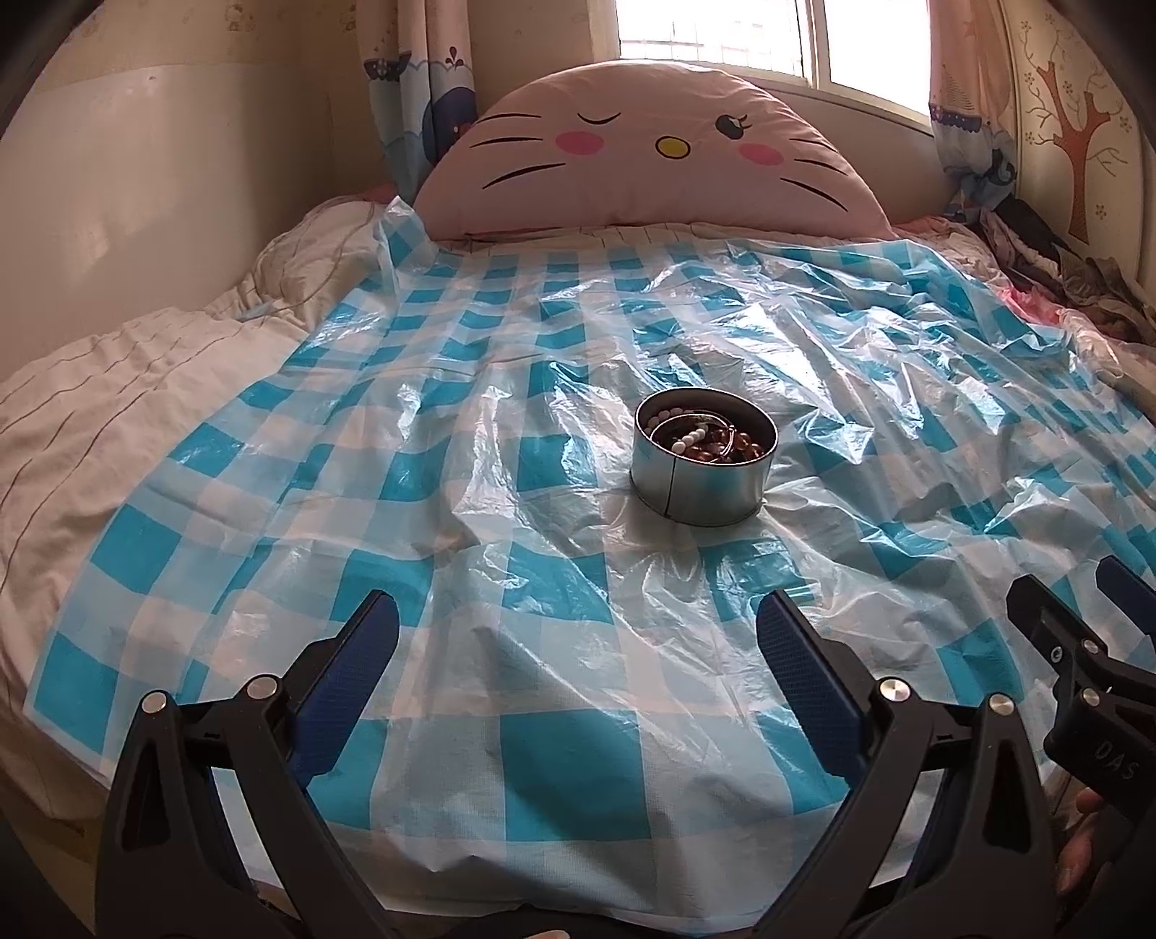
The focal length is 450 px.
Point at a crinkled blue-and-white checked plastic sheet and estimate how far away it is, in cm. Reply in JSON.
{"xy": [576, 728], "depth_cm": 15.2}
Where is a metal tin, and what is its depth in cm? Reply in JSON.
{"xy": [684, 490], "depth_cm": 26.8}
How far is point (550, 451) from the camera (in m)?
0.324
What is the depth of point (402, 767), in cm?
14.5
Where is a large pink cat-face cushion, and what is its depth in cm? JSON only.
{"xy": [612, 141], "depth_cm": 75.1}
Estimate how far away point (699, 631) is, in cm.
20.9
